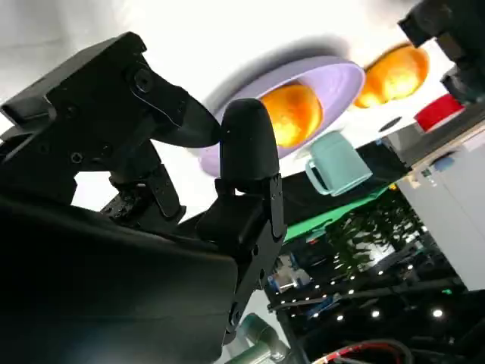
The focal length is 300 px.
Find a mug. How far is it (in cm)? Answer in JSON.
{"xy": [341, 167], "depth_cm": 48.9}
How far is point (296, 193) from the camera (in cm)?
100.4
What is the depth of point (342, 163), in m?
0.490
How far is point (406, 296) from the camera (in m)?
3.393
